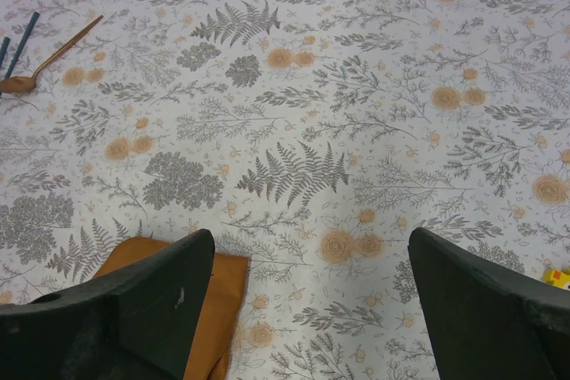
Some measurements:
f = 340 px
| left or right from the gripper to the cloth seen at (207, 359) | left |
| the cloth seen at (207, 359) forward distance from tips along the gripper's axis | 1.9 cm |
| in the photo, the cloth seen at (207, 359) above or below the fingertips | below |
